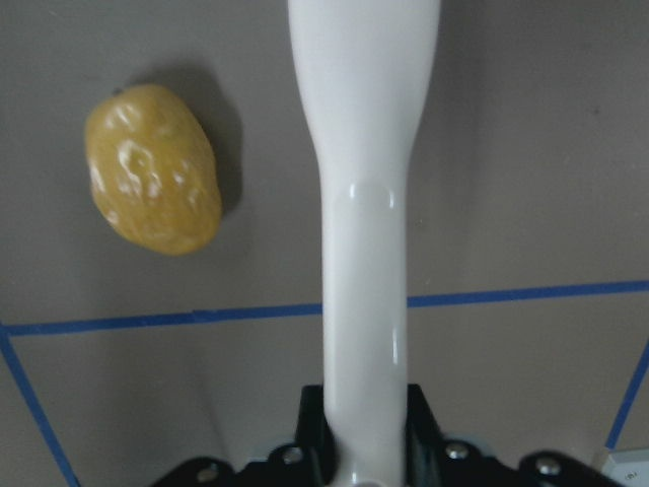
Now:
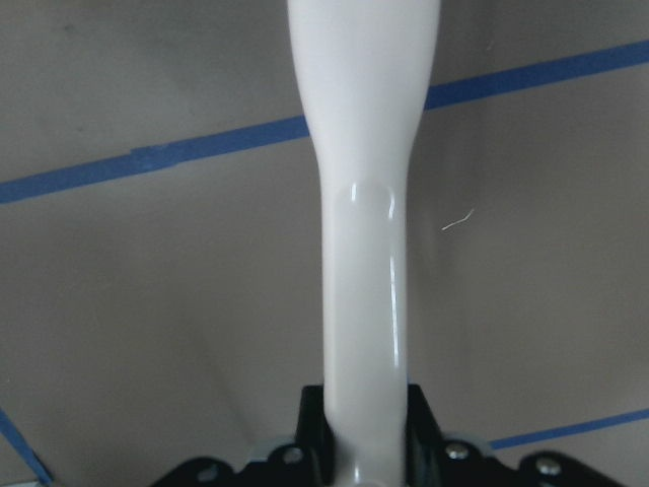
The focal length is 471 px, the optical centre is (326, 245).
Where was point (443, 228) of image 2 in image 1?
hidden
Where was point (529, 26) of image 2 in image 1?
[461, 273]
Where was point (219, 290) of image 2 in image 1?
[240, 390]
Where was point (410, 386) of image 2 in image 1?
on the gripper
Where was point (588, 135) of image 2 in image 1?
[493, 331]
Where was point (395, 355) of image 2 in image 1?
moved
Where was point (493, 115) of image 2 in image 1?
[434, 314]
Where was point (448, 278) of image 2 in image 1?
hidden
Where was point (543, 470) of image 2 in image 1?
on the gripper
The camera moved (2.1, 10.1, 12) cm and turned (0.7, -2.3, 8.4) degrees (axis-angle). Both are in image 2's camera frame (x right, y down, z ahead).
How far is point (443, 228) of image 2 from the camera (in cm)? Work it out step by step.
Match in image 1: hidden, so can't triangulate
Estimated depth ≈ 24.2 cm
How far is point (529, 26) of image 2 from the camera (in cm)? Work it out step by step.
Match in image 1: (461, 273)
Lens distortion: small
With the camera's turn undone = (461, 273) rotated by (-0.7, 2.3, -8.4) degrees = (485, 257)
Shift in y = 257 − 26 = 231 px
Pixels from centre = 257 − 245 = 12 px
Depth = (focal length × move down − pixels from centre × move ahead) ÷ shift = (471 × 10.1 − 12 × 12) ÷ 231 = (4757.1 − 144) ÷ 231 = 4613.1 ÷ 231 = 20.0 cm
